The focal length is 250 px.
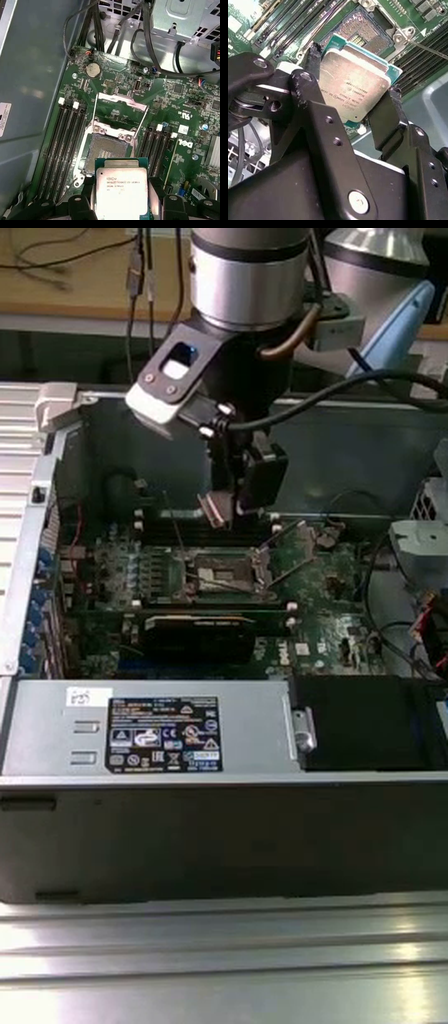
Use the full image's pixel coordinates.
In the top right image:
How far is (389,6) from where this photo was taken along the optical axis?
222 millimetres

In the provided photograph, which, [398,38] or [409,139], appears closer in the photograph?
[409,139]

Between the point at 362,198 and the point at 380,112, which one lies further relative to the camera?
the point at 380,112

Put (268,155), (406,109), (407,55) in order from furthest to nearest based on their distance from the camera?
(268,155), (406,109), (407,55)

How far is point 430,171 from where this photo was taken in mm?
94

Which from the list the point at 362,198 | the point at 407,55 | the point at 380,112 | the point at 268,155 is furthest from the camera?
the point at 268,155

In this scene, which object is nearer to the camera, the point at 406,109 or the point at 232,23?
the point at 232,23

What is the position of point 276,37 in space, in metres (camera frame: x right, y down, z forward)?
(-0.059, -0.070, 0.233)

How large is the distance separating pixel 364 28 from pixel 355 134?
135mm

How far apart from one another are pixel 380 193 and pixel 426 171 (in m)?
0.023

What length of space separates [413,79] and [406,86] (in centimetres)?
1.0

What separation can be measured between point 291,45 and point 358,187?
0.650ft

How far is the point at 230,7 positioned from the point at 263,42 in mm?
43

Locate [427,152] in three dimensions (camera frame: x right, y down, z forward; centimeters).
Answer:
(3.9, 1.8, 11.0)

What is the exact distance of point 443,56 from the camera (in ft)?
0.819

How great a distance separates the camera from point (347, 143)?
3.24 inches

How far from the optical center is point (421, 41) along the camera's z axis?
242 millimetres

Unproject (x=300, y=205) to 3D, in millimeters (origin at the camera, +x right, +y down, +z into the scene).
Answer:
(-9, 24, 65)

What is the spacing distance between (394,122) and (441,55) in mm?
152

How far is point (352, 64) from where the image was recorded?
141mm

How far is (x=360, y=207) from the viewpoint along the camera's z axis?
0.065 meters

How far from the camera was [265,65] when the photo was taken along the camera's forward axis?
10.5cm

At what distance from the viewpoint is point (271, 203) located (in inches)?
2.43
